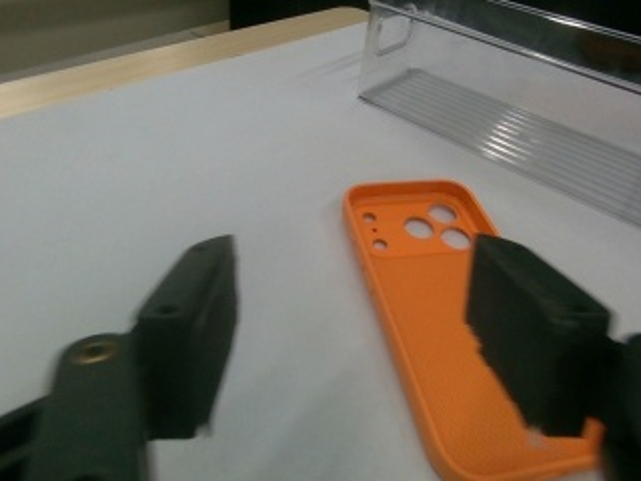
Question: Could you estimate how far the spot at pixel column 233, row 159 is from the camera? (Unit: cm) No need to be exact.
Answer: ~27 centimetres

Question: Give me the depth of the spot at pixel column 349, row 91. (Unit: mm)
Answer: ~361 millimetres

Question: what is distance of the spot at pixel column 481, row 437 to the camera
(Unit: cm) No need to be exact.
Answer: ~16 centimetres

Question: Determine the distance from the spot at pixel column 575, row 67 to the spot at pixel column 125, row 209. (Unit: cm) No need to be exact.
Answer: ~26 centimetres

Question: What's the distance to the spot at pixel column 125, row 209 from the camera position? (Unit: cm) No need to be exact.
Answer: ~23 centimetres

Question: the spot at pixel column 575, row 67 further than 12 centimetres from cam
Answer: yes

